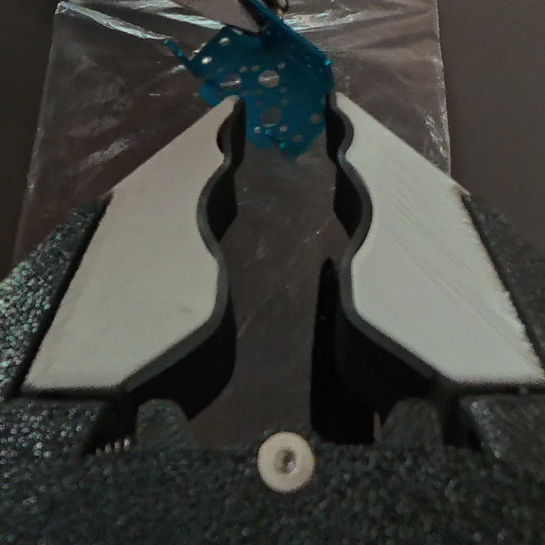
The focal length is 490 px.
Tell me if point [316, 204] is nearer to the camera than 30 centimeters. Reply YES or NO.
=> YES
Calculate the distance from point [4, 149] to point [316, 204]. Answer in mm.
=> 131 millimeters
